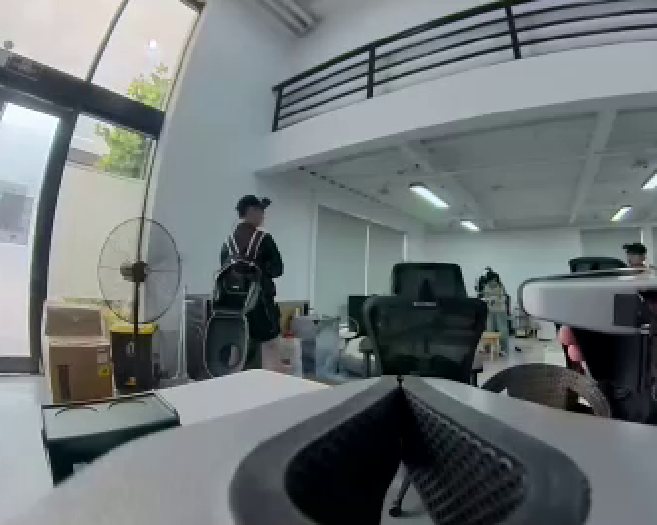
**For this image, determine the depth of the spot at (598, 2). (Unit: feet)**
That's 4.4 feet.

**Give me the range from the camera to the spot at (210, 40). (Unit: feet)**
Depth: 10.9 feet.

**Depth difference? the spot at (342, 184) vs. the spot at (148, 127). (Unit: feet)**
By about 6.8 feet.

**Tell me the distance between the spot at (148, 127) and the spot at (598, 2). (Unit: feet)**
Roughly 15.8 feet in a straight line.

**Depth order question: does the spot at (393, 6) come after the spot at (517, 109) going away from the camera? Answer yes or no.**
yes

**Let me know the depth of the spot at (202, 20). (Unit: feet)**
10.4 feet from the camera.

